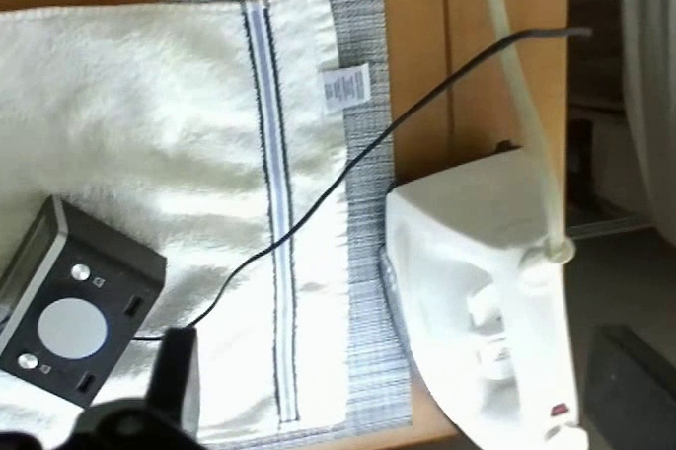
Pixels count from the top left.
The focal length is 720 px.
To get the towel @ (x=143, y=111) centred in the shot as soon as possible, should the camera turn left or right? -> Left
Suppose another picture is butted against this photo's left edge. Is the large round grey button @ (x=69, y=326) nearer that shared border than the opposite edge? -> Yes
